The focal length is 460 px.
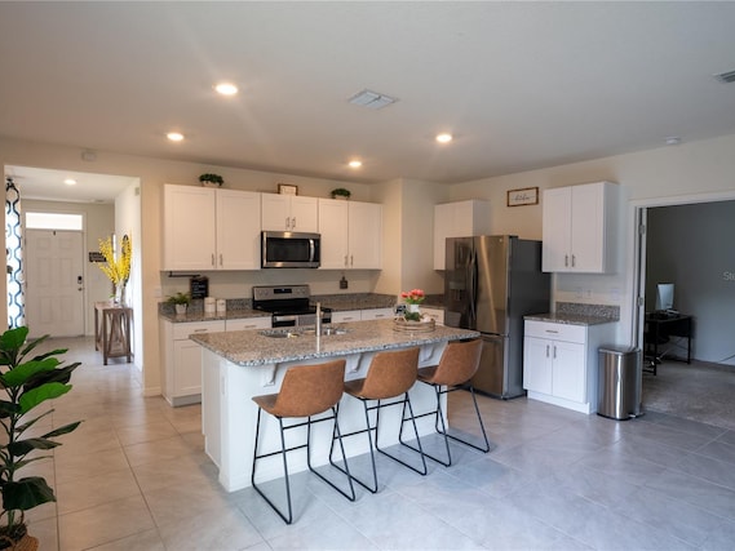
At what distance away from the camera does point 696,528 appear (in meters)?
2.54

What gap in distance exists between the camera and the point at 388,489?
115 inches

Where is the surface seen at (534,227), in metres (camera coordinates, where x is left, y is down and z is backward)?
(-1.98, -0.57, -5.47)

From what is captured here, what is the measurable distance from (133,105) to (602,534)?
12.9ft

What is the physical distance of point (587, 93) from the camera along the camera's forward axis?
9.83 ft

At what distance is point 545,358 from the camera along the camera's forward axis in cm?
475

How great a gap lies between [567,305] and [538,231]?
923 millimetres

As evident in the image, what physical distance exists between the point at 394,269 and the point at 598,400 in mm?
2774

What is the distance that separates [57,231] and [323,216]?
5.71 metres

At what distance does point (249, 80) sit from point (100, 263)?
7.24 m

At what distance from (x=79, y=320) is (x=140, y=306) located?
4.49 m

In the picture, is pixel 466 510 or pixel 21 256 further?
pixel 21 256

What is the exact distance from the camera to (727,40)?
7.59 feet

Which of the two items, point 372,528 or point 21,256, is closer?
point 372,528

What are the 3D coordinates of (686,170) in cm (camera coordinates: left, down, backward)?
(-294, -97, -428)

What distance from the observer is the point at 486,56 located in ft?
8.03

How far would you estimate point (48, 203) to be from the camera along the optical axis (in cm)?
804

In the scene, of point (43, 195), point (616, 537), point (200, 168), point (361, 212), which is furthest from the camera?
point (43, 195)

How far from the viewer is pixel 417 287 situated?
617 centimetres

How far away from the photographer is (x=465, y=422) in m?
4.14

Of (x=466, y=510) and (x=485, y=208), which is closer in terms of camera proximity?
(x=466, y=510)

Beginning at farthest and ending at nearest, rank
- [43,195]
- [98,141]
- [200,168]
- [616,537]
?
1. [43,195]
2. [200,168]
3. [98,141]
4. [616,537]

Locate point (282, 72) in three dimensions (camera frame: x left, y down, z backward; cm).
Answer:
(50, -118, -264)
